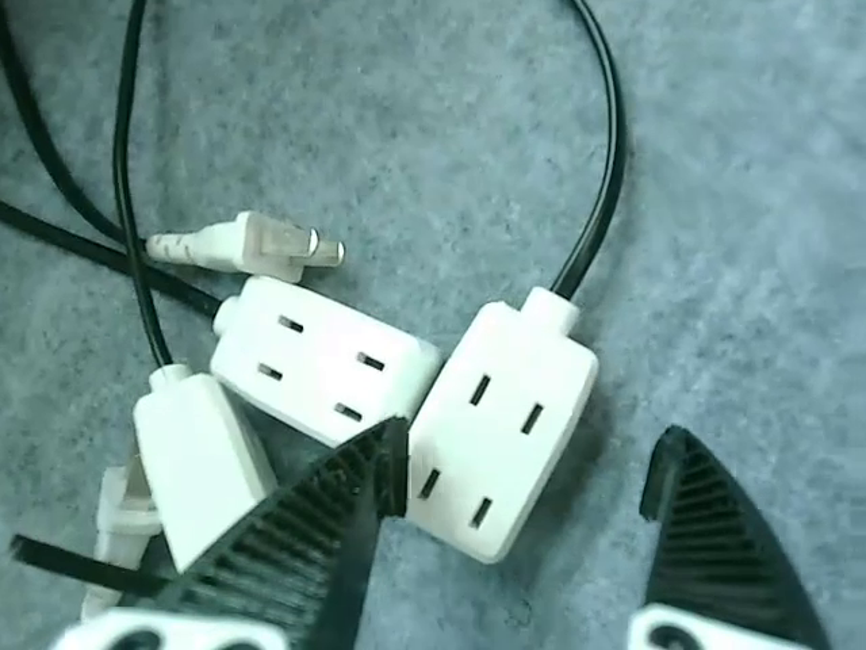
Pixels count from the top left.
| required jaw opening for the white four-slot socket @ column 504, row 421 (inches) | 1.3 |
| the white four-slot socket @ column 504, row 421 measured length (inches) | 2.5 |
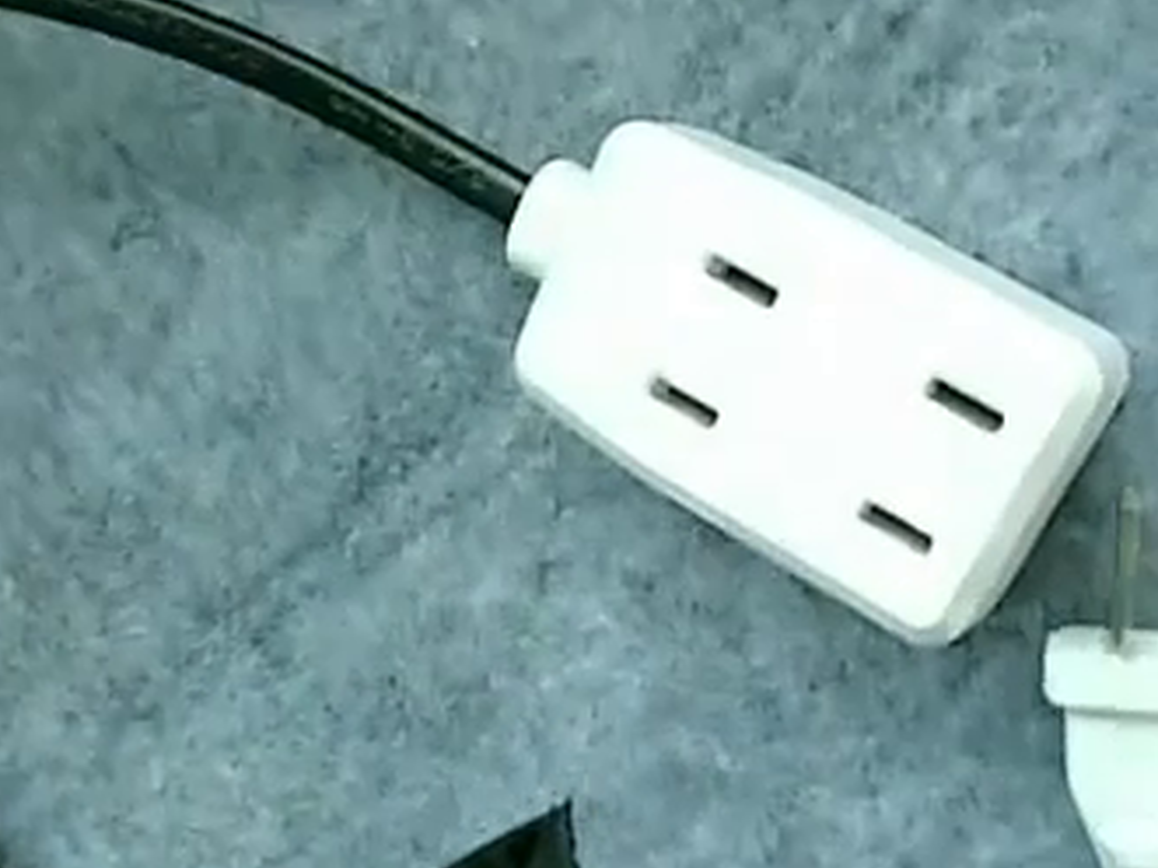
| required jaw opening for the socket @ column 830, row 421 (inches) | 1.2 |
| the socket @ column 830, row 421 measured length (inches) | 2.2 |
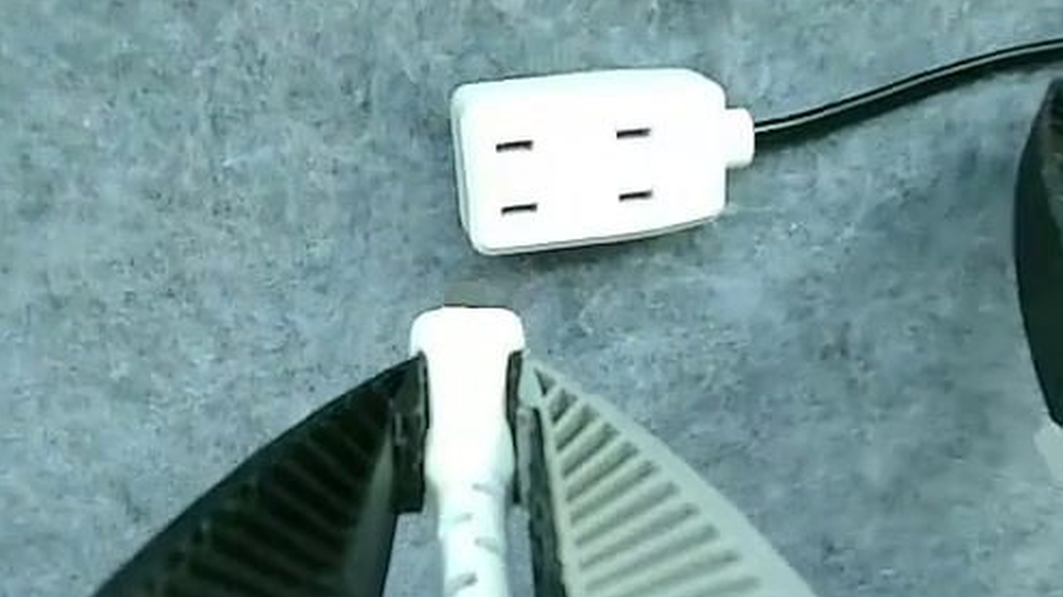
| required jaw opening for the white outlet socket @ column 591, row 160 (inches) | 1.3 |
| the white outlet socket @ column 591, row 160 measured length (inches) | 2.4 |
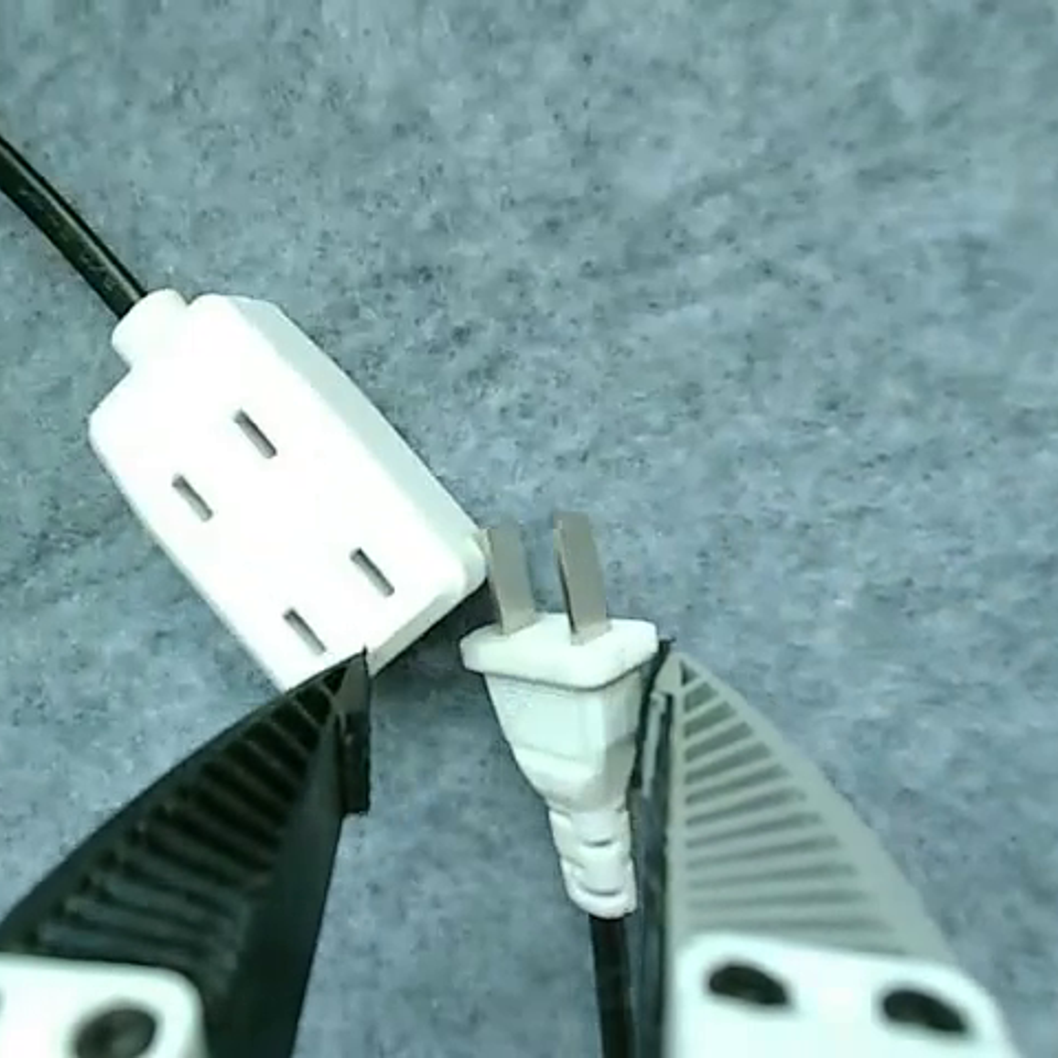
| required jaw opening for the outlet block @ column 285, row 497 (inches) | 1.3 |
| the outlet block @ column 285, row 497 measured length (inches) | 2.2 |
